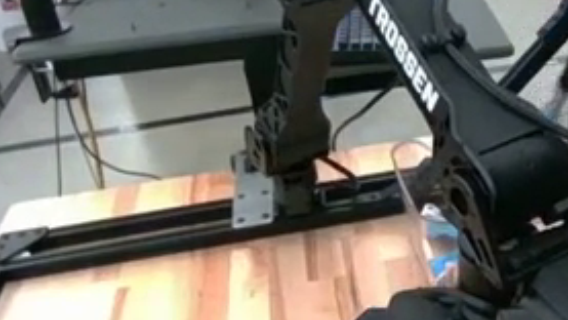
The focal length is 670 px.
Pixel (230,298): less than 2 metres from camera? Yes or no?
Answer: Yes.
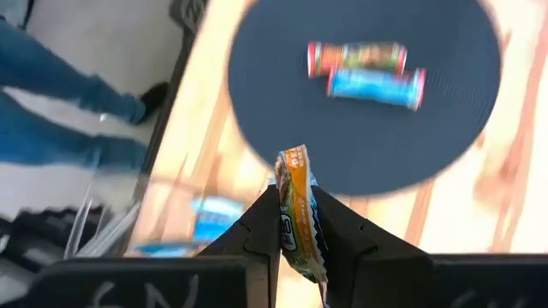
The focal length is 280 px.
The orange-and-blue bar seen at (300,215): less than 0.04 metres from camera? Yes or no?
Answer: No.
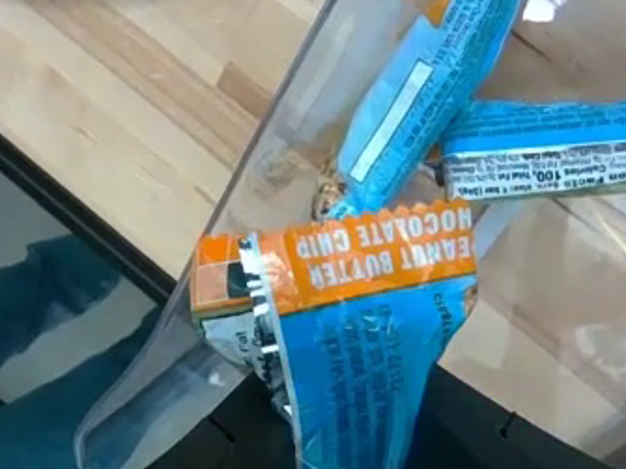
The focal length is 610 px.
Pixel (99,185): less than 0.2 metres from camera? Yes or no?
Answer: No.
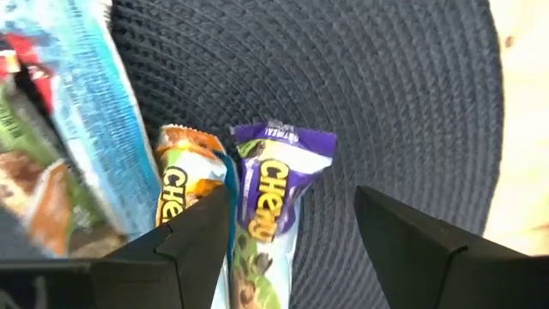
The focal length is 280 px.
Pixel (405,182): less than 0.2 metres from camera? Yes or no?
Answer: Yes.
